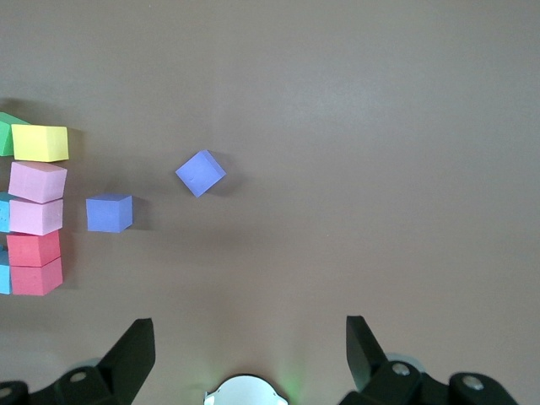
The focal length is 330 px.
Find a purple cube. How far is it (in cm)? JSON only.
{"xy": [201, 172], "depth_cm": 57.7}
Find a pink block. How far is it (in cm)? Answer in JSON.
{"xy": [38, 181], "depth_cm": 58.5}
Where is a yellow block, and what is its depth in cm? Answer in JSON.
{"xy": [36, 143], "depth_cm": 56.9}
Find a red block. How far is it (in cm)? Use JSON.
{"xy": [30, 251], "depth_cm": 61.4}
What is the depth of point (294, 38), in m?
0.586
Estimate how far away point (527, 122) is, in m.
0.612
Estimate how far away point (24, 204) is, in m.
0.593
